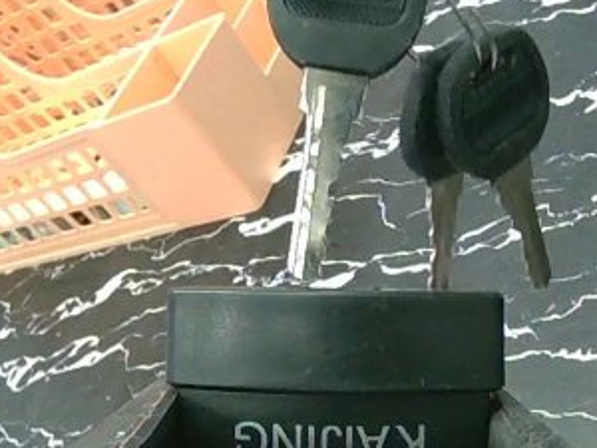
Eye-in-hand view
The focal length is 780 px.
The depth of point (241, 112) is 48.4 centimetres.
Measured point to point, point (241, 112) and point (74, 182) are 12.5 centimetres apart.
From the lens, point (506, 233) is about 35.0 centimetres away.
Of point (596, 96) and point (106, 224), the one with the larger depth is point (106, 224).
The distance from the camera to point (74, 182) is 52.3 centimetres.
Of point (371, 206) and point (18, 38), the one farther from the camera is point (18, 38).
